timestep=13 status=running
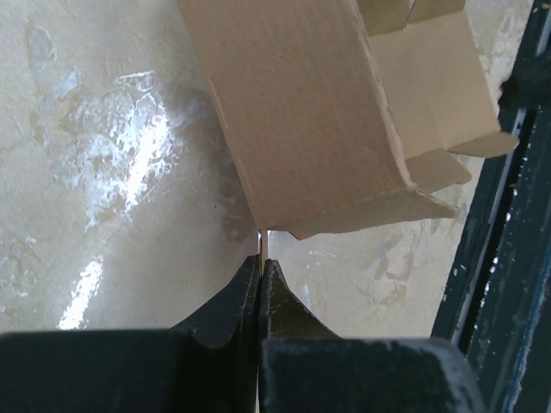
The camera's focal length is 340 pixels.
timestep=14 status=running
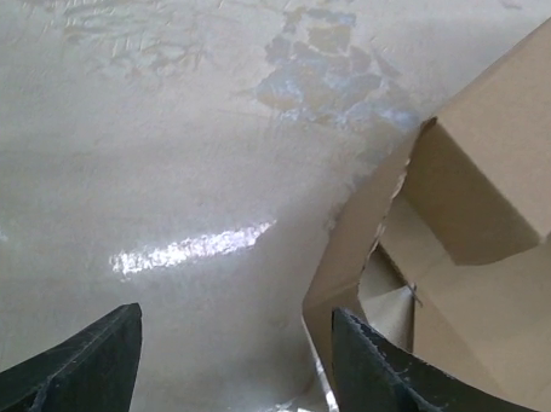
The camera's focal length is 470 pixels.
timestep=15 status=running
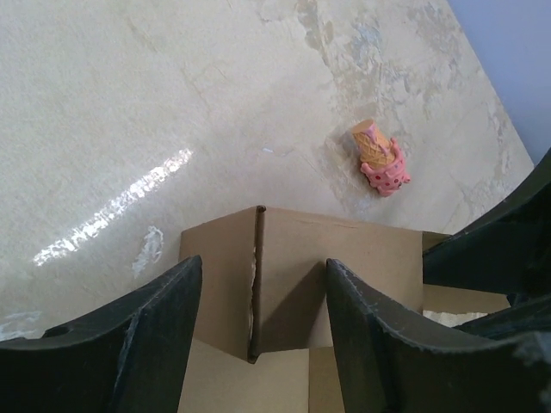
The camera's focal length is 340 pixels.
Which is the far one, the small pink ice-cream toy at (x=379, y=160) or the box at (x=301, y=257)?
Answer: the small pink ice-cream toy
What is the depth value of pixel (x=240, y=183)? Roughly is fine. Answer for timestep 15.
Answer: 248 mm
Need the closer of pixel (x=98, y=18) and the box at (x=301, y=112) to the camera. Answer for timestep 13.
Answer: the box at (x=301, y=112)
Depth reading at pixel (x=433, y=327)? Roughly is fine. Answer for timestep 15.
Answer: 76 mm
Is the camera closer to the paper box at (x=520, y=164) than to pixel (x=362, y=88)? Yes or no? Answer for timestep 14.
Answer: yes
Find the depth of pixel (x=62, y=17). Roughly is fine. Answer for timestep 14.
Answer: 241 mm
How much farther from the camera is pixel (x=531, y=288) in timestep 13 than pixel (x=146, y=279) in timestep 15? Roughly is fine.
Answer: 104 mm
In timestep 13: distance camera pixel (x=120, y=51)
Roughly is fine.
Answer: 200 mm
